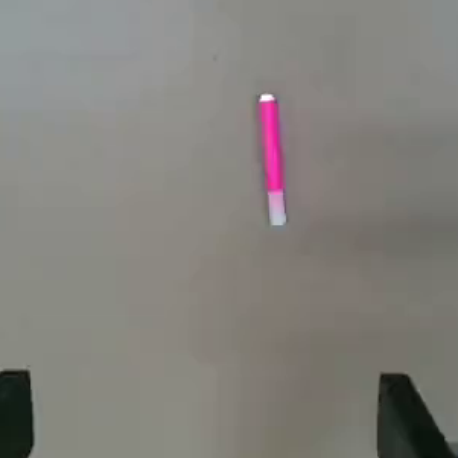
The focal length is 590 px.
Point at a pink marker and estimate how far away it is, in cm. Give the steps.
Pixel: (270, 105)
Edges: (267, 94), (277, 225)
Size in the image = √((277 - 267)² + (225 - 94)²) = 131 px
Real size ≈ 13.3 cm
Distance = focal length × real size / size in the image = 590 × 13.3 / 131 = 59.9 cm
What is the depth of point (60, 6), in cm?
57.6
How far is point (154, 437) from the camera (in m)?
0.67
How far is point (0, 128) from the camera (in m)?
0.60
